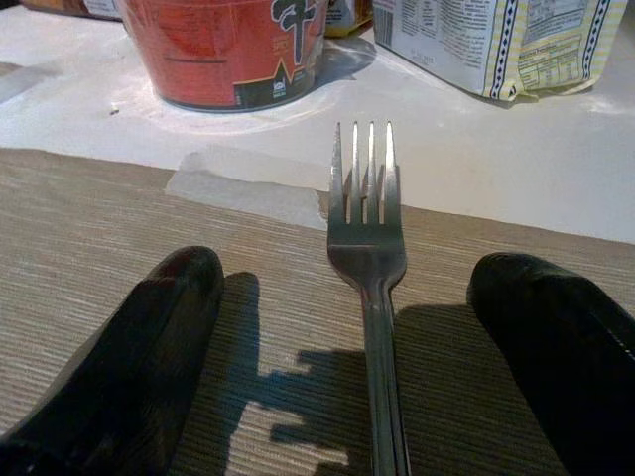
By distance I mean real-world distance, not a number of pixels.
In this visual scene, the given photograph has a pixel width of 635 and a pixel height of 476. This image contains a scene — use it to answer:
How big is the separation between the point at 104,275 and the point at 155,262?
1.6cm

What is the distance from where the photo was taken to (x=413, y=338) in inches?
4.21

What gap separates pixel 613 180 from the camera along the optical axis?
0.161 metres

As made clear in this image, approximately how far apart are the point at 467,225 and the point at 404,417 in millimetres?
75

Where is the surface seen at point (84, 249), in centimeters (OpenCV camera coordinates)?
(-7.9, 0.5, 13.4)

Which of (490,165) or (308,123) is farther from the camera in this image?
(308,123)

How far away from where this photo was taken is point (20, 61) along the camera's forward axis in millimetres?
277

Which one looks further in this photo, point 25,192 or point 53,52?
point 53,52

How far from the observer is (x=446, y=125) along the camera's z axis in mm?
201

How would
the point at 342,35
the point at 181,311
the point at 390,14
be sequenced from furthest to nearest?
the point at 342,35 → the point at 390,14 → the point at 181,311

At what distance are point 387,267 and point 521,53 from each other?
15.0 cm

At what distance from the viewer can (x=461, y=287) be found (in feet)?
0.393

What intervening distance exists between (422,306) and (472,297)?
0.047 ft

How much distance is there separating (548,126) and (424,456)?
0.584 ft

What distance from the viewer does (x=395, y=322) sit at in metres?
0.111

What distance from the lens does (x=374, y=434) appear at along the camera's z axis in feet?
0.291

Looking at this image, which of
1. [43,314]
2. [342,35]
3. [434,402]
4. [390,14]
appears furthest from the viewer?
[342,35]

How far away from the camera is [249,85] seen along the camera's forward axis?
0.674 ft

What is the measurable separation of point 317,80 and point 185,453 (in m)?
0.217

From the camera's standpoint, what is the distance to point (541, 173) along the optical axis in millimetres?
167

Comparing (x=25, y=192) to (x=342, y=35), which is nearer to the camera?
(x=25, y=192)

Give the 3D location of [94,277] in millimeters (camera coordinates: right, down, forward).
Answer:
(-70, 14, 125)

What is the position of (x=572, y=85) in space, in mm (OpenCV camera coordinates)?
(143, -83, 221)
